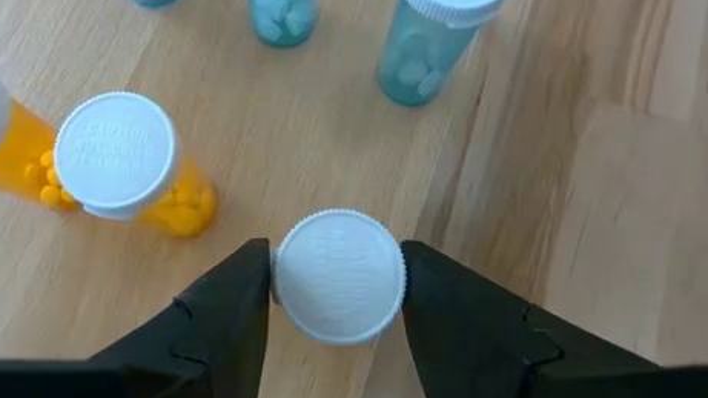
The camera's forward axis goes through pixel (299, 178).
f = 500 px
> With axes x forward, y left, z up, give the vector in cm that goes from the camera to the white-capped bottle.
9.4, -0.7, -1.8
